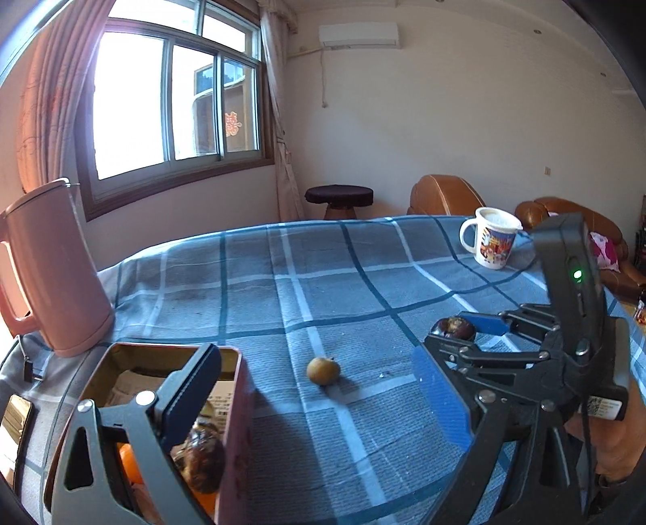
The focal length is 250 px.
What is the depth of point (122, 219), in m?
0.853
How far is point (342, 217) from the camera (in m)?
2.084
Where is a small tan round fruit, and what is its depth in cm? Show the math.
Pixel: (324, 370)
Edges: (306, 368), (339, 375)
Size in the image = √((339 - 306)² + (375 - 368)²) = 34 px
True size ≈ 2.9 cm
Depth = focal length · true size / size in the image = 250 · 2.9 / 34 = 21.3 cm
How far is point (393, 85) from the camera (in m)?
1.753
